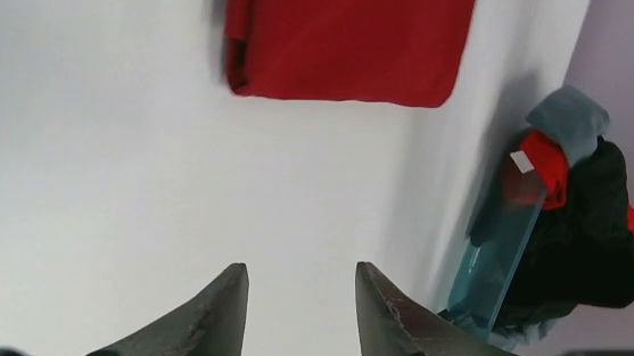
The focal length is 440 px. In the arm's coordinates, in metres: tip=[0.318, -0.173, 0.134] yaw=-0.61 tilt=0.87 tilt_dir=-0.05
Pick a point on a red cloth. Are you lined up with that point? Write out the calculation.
Red cloth: pixel (335, 22)
Where the gripper would land if it went straight down: (131, 176)
Gap right in the picture ~ 0.125 m
Gap up in the picture ~ 0.069 m
Picture right, in the arm's axes = (cos(yaw), sin(yaw)) = (cos(-0.61), sin(-0.61)) = (0.820, -0.573)
Picture up, in the arm's axes = (-sin(yaw), cos(yaw)) = (0.573, 0.820)
Move = gap right * picture right + gap up * picture up = 0.125 * (0.820, -0.573) + 0.069 * (0.573, 0.820) = (0.142, -0.015) m
New position = tip + move = (0.318, -0.173) + (0.142, -0.015) = (0.460, -0.188) m
Length of the move = sqrt(0.142**2 + (-0.015)**2) = 0.143 m
Lined up (within 0.02 m)? 0.143 >= 0.02, so no
